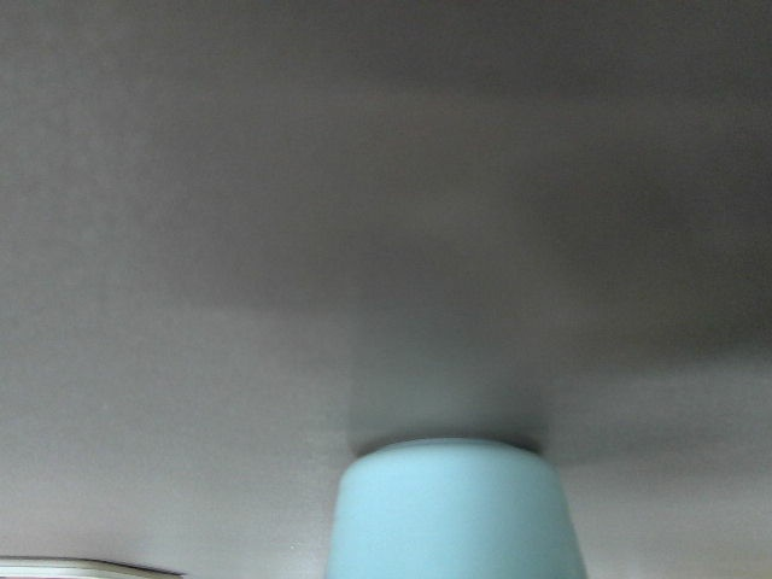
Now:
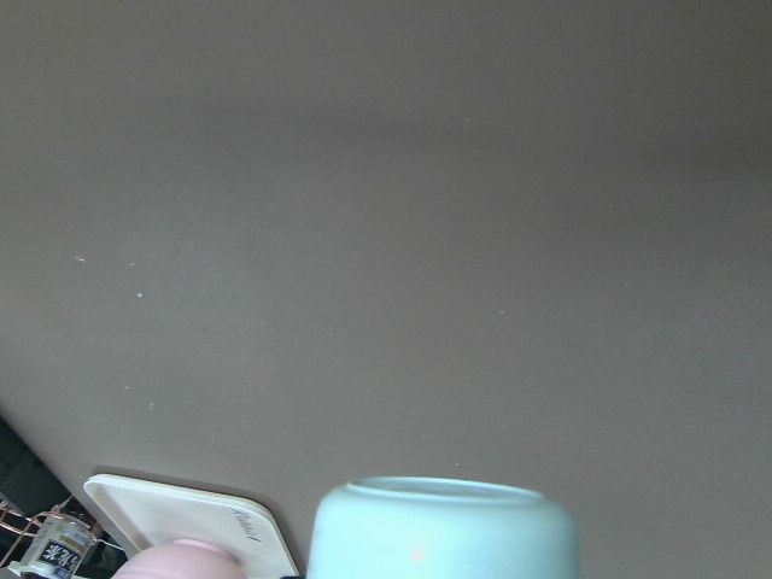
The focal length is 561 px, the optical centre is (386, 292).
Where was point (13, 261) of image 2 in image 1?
out of view
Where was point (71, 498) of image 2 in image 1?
out of view
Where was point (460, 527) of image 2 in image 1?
moved
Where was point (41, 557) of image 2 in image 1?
out of view
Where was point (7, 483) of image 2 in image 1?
out of view
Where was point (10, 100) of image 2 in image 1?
out of view
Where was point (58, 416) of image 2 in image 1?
out of view
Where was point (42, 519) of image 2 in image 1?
out of view
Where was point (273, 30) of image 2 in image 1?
out of view
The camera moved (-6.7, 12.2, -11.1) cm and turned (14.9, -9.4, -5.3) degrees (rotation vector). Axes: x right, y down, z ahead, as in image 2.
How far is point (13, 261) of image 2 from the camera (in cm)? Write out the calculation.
Match in image 1: out of view, so can't triangulate
Depth by eye ≈ 34.7 cm
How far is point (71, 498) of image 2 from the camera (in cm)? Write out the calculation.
Match in image 1: out of view, so can't triangulate
Depth by eye ≈ 65.0 cm
